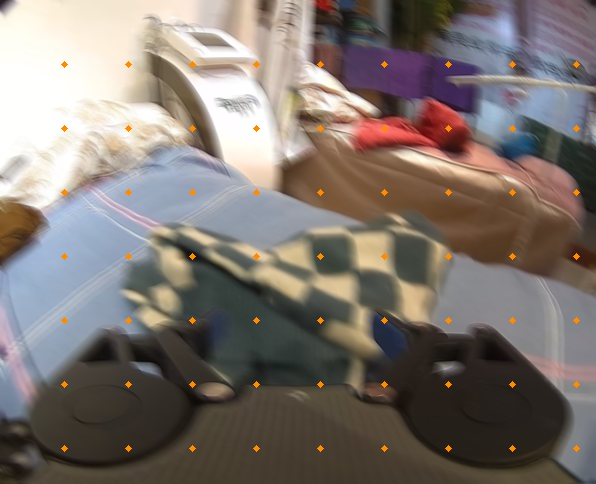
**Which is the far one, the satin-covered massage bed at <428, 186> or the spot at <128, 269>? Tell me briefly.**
The satin-covered massage bed at <428, 186> is the more distant one.

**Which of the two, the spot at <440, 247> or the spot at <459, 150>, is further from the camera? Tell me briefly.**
My answer is the spot at <459, 150>.

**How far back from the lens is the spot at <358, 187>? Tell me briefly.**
108.5 centimeters from the camera.

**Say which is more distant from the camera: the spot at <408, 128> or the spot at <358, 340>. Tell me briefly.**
The spot at <408, 128> is more distant.

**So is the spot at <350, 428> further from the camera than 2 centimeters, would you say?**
yep

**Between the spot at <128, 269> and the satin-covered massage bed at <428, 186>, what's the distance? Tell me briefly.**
roughly 95.7 centimeters

